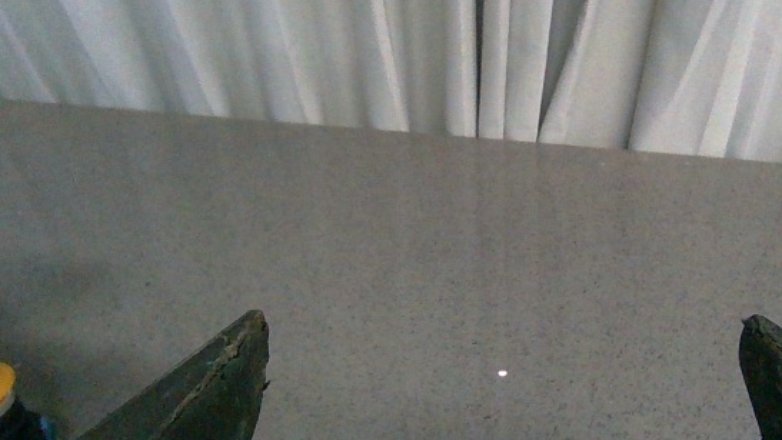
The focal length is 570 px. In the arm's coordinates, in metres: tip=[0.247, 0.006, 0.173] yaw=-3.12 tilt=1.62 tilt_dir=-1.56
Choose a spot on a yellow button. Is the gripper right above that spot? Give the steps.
Yellow button: pixel (7, 375)
Where the gripper would land: below the picture
Error right in the picture ≈ -0.256 m
Error up in the picture ≈ 0.150 m
Picture right, in the arm's axes = (cos(yaw), sin(yaw)) = (cos(-3.12), sin(-3.12)) = (-1.000, -0.022)
Picture up, in the arm's axes = (-sin(yaw), cos(yaw)) = (0.022, -1.000)
Move = error right · picture right + error up · picture up = -0.256 · (-1.000, -0.022) + 0.150 · (0.022, -1.000) = (0.259, -0.144) m
New position = tip + move = (0.247, 0.006) + (0.259, -0.144) = (0.506, -0.138) m
Distance to move = √(0.259² + (-0.144)²) = 0.296 m
Lined up (within 0.02 m)? 0.296 ≥ 0.02, so no
